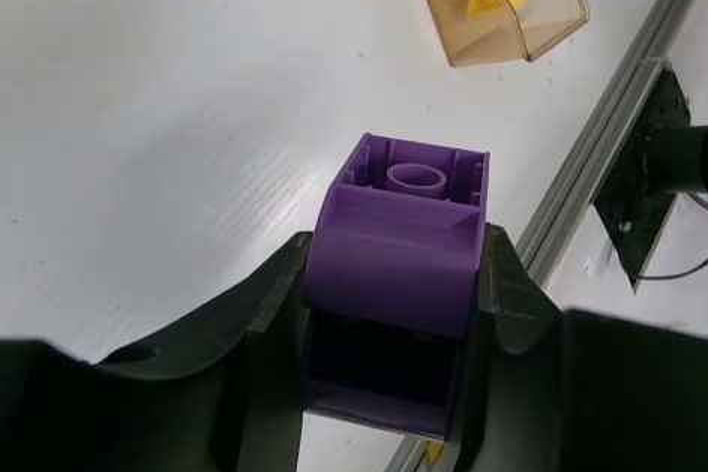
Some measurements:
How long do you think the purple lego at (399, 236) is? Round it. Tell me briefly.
Best guess, 0.07m.
